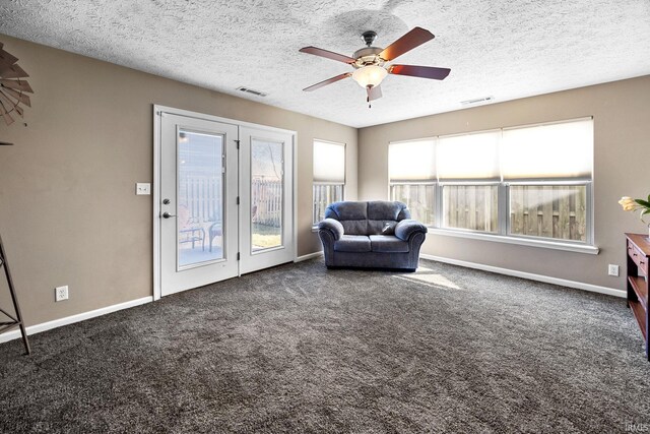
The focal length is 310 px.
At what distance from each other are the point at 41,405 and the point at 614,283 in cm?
532

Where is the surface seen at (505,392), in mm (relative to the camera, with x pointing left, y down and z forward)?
(-1085, 1058, 1851)

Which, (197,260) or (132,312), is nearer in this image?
(132,312)

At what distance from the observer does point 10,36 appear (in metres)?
2.49

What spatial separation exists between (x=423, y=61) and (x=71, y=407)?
3776 mm

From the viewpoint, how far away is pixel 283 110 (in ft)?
15.7

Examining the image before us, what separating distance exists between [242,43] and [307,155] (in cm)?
261

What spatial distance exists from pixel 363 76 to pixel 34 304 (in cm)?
337

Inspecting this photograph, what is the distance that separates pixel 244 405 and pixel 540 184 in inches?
174

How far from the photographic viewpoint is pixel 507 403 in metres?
1.76

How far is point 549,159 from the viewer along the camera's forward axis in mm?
4059

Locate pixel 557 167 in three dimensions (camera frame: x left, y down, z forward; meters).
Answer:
(-3.03, -0.65, 4.01)

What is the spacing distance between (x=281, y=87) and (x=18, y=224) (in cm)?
290

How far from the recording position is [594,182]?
12.1 ft

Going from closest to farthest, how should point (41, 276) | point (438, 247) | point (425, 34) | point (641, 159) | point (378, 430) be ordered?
1. point (378, 430)
2. point (425, 34)
3. point (41, 276)
4. point (641, 159)
5. point (438, 247)

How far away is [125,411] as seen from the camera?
1.70 m

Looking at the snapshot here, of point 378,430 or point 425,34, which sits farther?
point 425,34

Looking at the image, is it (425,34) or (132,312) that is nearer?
(425,34)

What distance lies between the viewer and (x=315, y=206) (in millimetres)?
5570

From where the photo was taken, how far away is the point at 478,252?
4.68 m

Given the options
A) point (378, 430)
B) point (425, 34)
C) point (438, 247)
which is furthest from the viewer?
point (438, 247)

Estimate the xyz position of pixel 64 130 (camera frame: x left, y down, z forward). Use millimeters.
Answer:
(2348, -778, 2771)

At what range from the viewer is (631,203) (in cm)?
280
